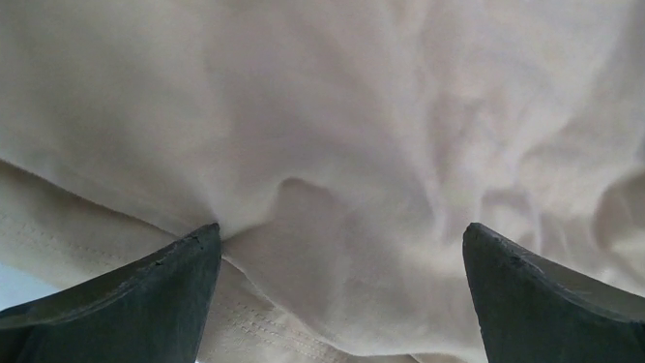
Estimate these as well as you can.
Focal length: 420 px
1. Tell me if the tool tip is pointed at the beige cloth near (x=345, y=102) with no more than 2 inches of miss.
yep
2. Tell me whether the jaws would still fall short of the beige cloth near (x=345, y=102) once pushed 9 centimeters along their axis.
nope
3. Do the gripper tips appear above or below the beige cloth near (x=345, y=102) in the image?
below
